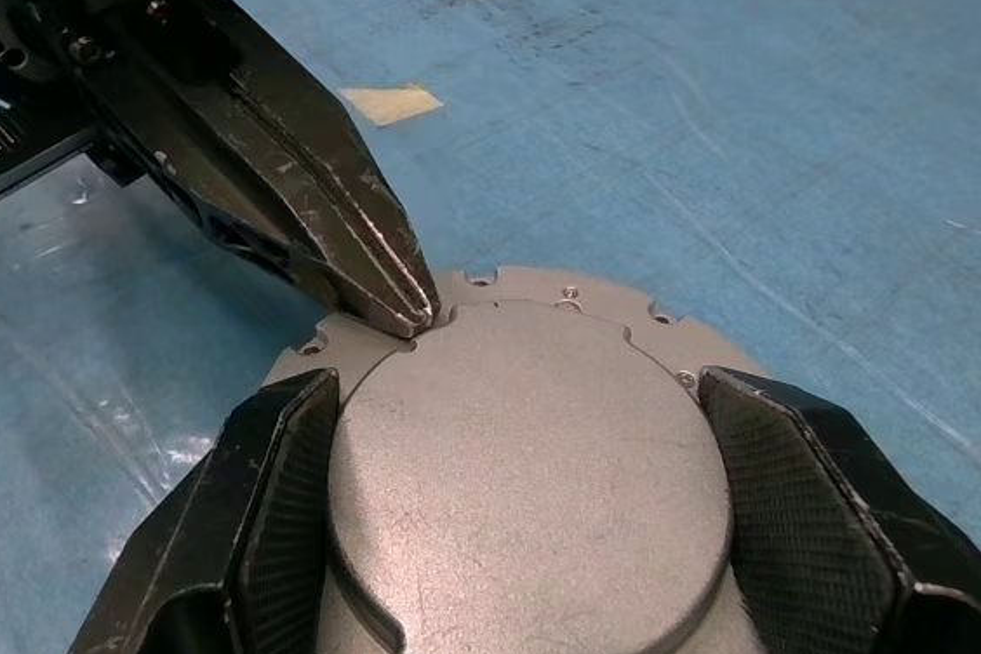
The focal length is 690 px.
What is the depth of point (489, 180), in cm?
20.0
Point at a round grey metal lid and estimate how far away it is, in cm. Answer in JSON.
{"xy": [527, 480], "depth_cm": 8.9}
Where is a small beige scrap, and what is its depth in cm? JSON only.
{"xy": [388, 106], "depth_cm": 22.8}
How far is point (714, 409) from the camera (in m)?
0.097
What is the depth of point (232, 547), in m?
0.063
